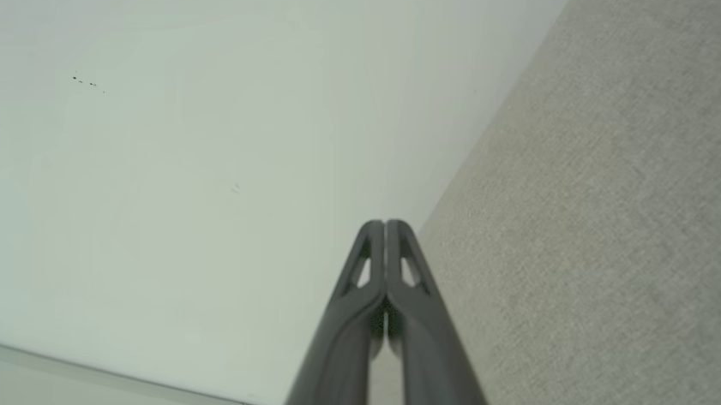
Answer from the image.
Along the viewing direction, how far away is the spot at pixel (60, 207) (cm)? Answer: 75.1 cm from the camera.
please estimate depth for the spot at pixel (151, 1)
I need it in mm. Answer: About 559 mm.
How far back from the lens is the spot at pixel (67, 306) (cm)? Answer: The depth is 89.1 cm.
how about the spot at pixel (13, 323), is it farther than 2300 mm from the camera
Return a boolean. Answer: False
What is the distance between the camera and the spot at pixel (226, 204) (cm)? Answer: The spot at pixel (226, 204) sits about 72.9 cm away.
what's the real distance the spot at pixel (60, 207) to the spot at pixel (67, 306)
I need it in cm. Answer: Best guess: 26.7 cm.
